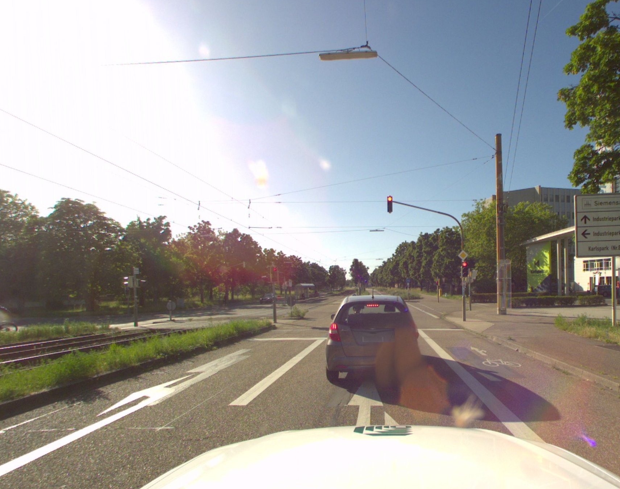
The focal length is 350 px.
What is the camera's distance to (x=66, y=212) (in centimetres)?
4405

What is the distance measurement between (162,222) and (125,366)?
148 ft

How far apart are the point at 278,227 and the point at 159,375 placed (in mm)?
15892

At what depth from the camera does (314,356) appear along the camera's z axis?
8664 millimetres

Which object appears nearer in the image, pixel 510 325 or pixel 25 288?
pixel 510 325

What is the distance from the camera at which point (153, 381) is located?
6.77 metres

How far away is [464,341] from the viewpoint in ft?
33.2

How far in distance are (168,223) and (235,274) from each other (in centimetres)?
2301

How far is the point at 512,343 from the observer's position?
8735 millimetres

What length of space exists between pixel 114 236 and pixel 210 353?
4178 centimetres

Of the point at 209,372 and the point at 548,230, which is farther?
the point at 548,230

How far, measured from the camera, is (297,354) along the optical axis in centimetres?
895

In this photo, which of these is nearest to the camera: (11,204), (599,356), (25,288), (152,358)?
(599,356)

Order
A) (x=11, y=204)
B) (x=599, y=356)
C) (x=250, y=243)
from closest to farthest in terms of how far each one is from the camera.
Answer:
(x=599, y=356), (x=11, y=204), (x=250, y=243)

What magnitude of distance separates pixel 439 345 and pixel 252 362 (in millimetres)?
5160

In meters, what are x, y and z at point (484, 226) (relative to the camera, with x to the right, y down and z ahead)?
(29.41, -3.21, 55.51)

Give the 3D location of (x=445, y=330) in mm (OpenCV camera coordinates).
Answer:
(5686, 3479, 13625)

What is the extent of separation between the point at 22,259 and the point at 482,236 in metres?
55.4

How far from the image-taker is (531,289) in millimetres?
45942

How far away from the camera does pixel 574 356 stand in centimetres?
647

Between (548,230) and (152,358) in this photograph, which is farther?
(548,230)

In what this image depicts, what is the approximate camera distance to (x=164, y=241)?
1954 inches

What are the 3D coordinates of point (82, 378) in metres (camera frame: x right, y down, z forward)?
(-3.80, 2.31, 6.66)
